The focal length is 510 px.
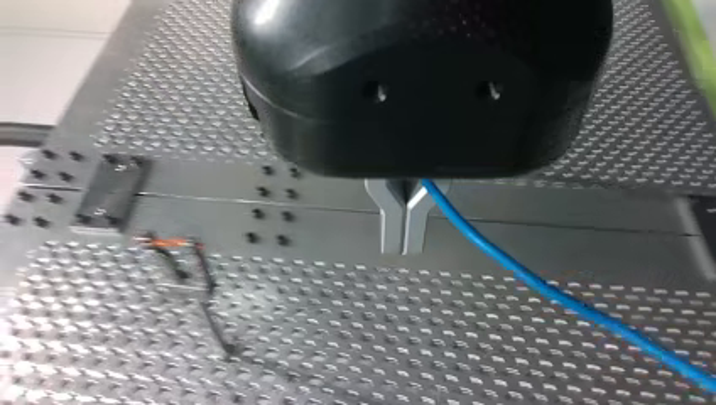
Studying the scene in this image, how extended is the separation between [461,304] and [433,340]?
46mm

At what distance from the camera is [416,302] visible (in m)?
0.471

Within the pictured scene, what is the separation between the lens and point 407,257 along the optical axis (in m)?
0.497

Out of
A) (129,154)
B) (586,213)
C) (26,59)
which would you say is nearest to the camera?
(586,213)

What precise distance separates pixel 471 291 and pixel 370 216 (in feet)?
0.417

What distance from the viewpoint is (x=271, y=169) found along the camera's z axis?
0.563 meters

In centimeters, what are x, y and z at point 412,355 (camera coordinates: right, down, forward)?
(4.2, 11.7, 43.8)

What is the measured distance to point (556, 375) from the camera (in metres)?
0.431

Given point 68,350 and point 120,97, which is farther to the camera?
point 120,97

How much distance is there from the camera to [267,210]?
0.529 m

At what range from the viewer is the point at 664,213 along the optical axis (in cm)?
53.8

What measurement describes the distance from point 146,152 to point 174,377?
0.268 metres

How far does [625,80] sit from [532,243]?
31.3 centimetres

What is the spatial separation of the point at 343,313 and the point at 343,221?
4.00 inches

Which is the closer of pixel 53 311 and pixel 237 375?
pixel 237 375

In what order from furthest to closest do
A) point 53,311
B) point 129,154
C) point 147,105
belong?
point 147,105, point 129,154, point 53,311

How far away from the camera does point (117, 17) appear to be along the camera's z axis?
1730 mm

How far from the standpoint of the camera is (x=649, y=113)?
0.633 metres

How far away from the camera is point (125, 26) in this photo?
0.717m

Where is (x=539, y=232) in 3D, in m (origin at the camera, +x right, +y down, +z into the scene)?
(0.178, 0.014, 0.520)

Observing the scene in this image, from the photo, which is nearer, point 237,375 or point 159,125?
point 237,375

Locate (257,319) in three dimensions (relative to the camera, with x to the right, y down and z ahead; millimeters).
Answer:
(-94, 90, 455)

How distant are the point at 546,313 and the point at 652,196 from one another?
0.200 m
